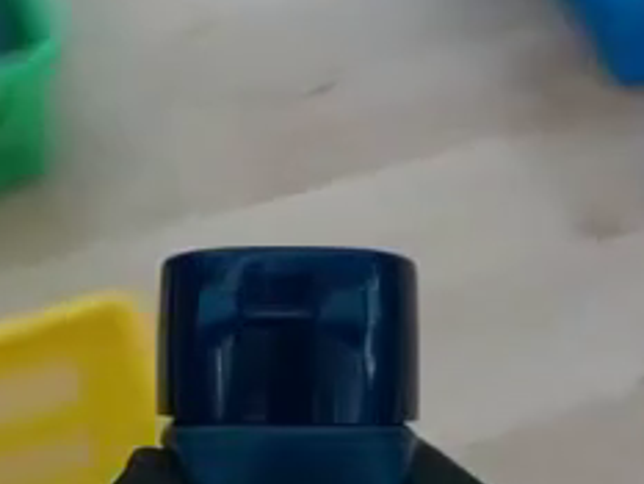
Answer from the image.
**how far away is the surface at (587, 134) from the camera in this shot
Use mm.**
It's about 294 mm away.

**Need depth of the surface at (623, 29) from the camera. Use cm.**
It's 30.4 cm away.

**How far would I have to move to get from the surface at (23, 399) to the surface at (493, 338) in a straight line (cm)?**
Best guess: 12.7 cm.

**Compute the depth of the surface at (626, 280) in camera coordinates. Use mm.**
Depth: 262 mm.

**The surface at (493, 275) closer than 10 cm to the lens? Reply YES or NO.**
NO

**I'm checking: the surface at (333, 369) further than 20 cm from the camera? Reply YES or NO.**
NO

